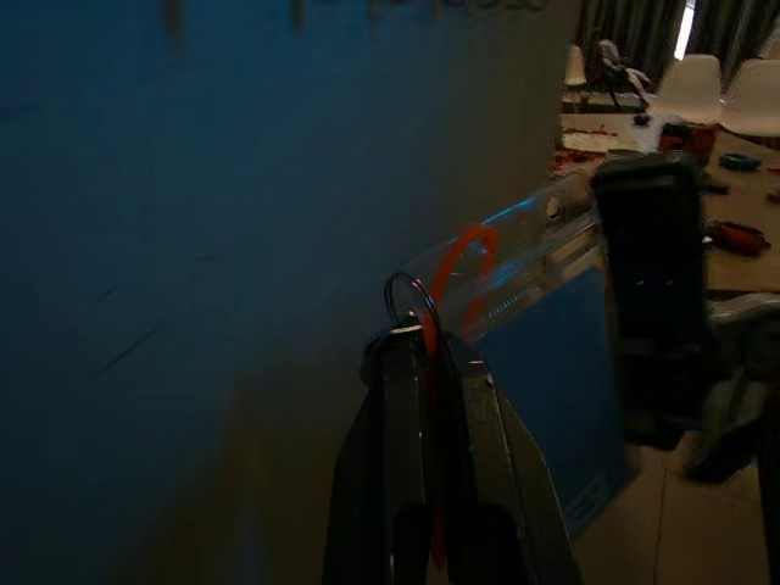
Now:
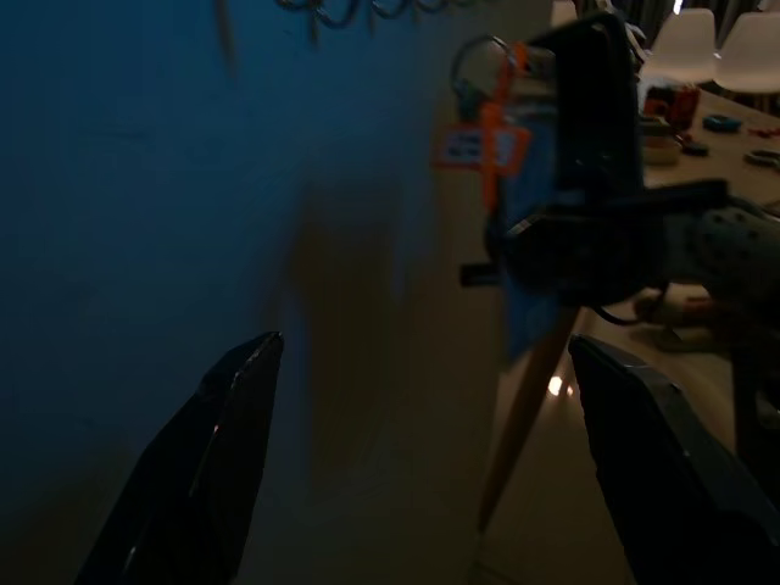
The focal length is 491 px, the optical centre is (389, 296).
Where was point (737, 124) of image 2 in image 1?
[756, 164]
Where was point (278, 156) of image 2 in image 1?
[245, 158]
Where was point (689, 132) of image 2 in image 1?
[706, 169]
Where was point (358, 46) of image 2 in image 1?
[358, 31]
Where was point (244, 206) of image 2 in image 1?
[192, 222]
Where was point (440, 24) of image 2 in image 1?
[457, 23]
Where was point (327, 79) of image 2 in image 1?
[315, 66]
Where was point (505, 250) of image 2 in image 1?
moved
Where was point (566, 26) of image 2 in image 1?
moved
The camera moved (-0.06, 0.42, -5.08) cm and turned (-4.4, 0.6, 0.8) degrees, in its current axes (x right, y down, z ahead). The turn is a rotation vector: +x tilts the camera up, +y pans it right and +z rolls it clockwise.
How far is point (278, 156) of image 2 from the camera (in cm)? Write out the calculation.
Match in image 1: (245, 158)
Lens distortion: small
Without the rotation = (245, 158) rotated by (4.4, -0.6, -0.8) degrees = (233, 118)
Shift in x = 233 − 278 = -45 px
Pixels from centre = 233 − 389 = -156 px
Depth = (focal length × move right − pixels from centre × move ahead) ÷ shift = (491 × (-0.06) − (-156) × (-5.08)) ÷ (-45) = (-29.46 − 792.48) ÷ (-45) = -821.94 ÷ (-45) = 18.3 cm
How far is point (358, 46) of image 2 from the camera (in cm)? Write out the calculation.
Match in image 1: (358, 31)
Lens distortion: small
Without the rotation = (358, 31) rotated by (4.4, -0.6, -0.8) degrees = (347, -20)
Shift in y = -20 − 46 = -66 px
Pixels from centre = -20 − 296 = -316 px
Depth = (focal length × move down − pixels from centre × move ahead) ÷ shift = (491 × 0.42 − (-316) × (-5.08)) ÷ (-66) = (206.22 − 1605.28) ÷ (-66) = -1399.06 ÷ (-66) = 21.2 cm
